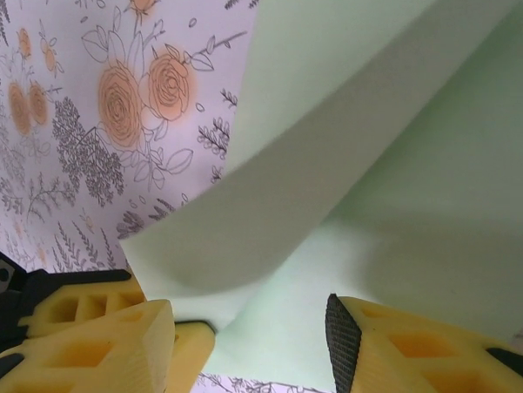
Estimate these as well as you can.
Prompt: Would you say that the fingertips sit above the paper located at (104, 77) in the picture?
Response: No

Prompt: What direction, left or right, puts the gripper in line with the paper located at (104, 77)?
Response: Left

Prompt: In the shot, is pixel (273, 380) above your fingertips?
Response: No

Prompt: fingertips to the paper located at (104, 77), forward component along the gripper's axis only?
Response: 0.106 m

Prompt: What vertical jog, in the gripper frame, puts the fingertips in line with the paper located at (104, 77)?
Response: 0.049 m up

